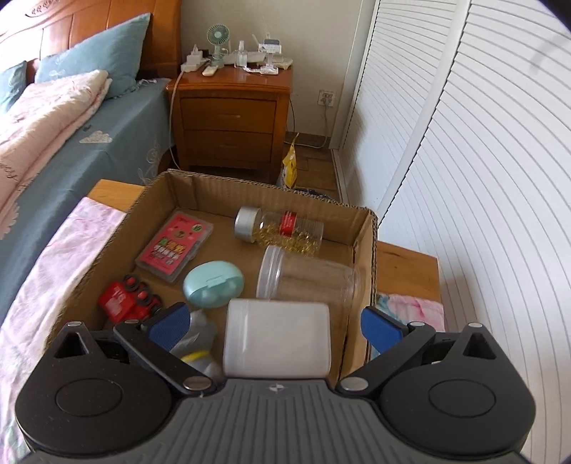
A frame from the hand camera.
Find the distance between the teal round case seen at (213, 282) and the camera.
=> Roughly 24.7cm.
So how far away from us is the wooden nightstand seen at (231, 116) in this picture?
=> About 95.1cm.
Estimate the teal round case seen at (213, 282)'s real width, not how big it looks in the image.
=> Roughly 6.0cm.
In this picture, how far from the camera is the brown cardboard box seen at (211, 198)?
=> Close to 31.8cm.
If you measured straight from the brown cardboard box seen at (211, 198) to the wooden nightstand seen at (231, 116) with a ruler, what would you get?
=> Estimated: 78.0cm.
